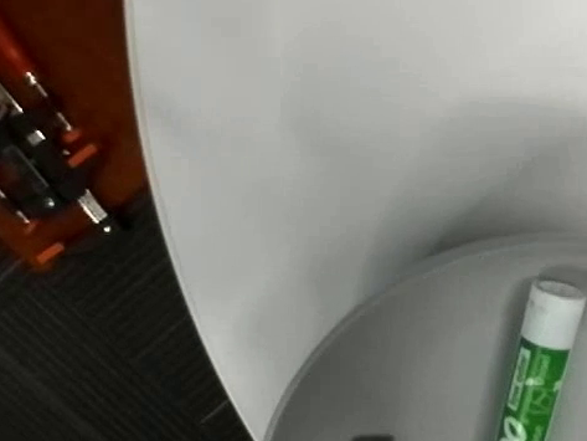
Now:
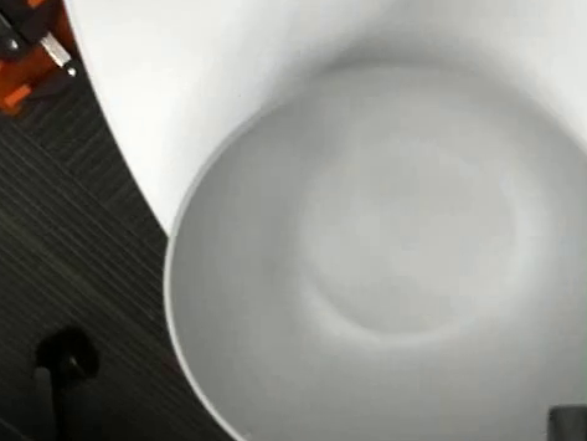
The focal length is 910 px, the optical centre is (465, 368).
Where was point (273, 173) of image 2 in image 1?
[382, 353]
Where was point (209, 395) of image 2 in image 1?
out of view
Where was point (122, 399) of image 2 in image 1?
out of view
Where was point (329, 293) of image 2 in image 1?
out of view
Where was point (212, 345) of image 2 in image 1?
out of view
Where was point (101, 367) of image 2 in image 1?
out of view
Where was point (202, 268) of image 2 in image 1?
out of view
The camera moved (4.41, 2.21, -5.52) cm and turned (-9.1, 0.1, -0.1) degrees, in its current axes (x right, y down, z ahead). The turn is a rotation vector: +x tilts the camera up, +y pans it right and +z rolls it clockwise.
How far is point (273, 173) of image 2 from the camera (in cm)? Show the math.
In image 1: (382, 353)
Lens distortion: small
Without the rotation = (382, 353) rotated by (9.1, -0.1, 0.1) degrees = (379, 207)
Disparity in x = 379 - 273 = 106 px
Pixels from centre = 379 - 465 = -86 px
Depth = (focal length * move right - pixels from centre * move ahead) / disparity = (910 * 4.41 - (-86) * (-5.52)) / 106 = (4013.1 - 474.72) / 106 = 3538.38 / 106 = 33.4 cm
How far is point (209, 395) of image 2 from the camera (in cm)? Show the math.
In image 1: out of view, so can't triangulate
Depth: about 33.8 cm
